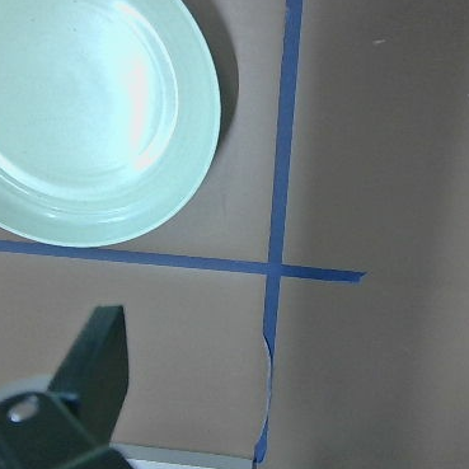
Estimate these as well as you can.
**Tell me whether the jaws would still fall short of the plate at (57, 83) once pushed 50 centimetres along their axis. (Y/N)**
N.

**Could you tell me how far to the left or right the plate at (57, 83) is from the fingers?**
14.2 centimetres to the left.

